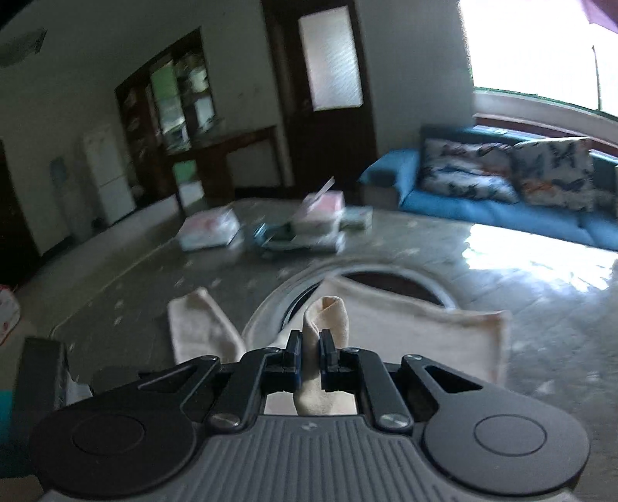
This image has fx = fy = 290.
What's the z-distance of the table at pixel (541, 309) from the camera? About 31.9 cm from the camera.
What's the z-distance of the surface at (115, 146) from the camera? About 320.8 cm from the camera.
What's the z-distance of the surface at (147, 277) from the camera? About 57.1 cm from the camera.
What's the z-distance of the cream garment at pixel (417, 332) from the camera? About 34.4 cm from the camera.
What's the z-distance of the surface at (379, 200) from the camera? About 141.3 cm from the camera.
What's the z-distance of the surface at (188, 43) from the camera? About 226.0 cm from the camera.
